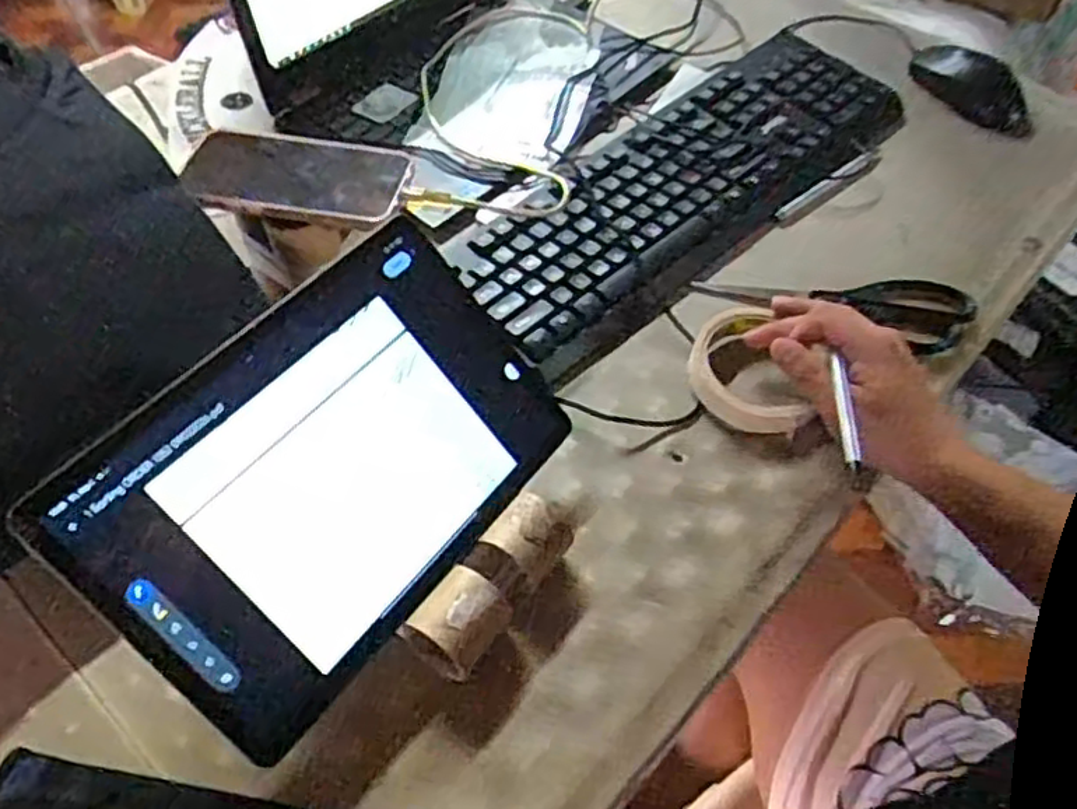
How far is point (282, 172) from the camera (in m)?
0.549
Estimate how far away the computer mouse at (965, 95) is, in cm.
74.3
